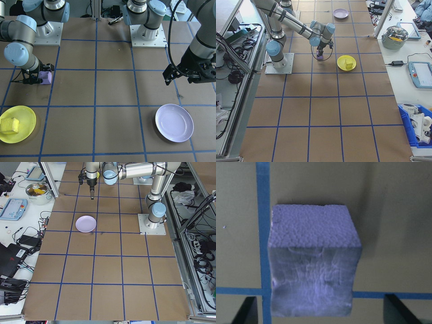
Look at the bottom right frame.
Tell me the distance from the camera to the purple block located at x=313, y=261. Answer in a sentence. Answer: In this image, the depth of the purple block located at x=313, y=261 is roughly 12.8 centimetres.
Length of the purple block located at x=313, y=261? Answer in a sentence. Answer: A ruler laid along the purple block located at x=313, y=261 would read about 8.2 centimetres.
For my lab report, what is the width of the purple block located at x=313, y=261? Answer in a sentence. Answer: A grasp on the purple block located at x=313, y=261 requires a jaw opening of about 5.5 centimetres.
